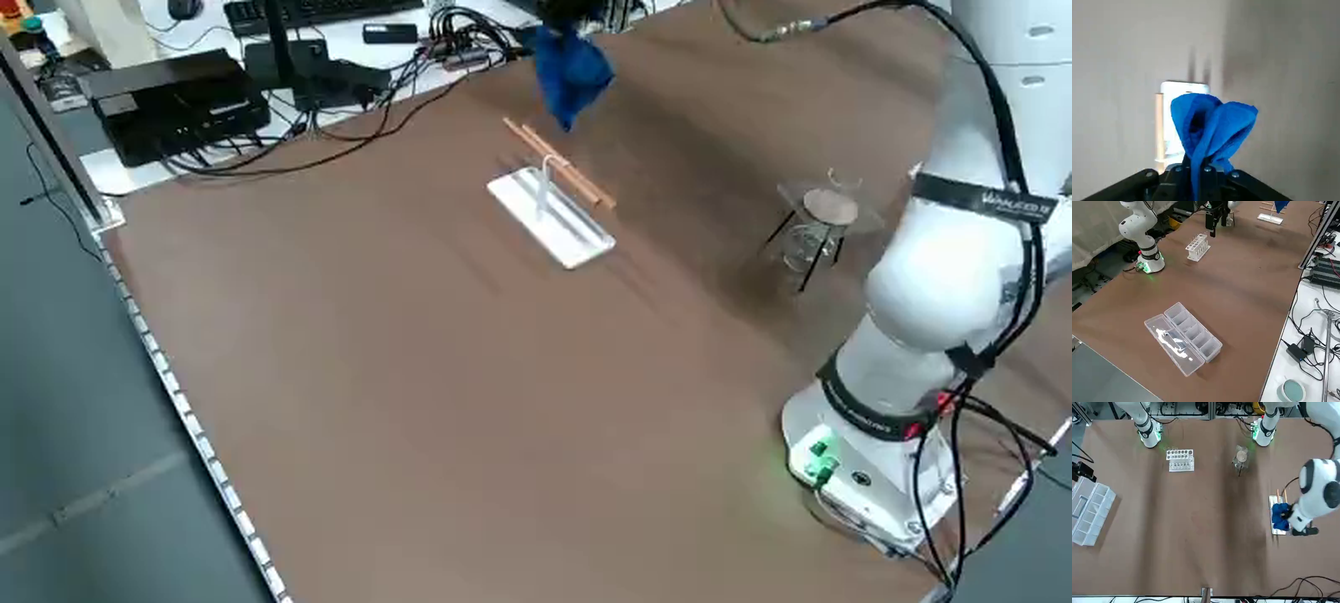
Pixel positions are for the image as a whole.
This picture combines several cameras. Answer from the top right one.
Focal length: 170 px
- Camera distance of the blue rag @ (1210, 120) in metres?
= 0.150
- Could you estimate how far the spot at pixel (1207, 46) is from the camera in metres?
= 0.364
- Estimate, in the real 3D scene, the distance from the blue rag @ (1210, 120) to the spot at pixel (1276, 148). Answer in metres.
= 0.326
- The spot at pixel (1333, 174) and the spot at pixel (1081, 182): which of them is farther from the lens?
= spot at pixel (1081, 182)
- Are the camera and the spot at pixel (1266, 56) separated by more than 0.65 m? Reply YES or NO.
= NO
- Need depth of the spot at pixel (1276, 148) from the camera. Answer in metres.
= 0.409
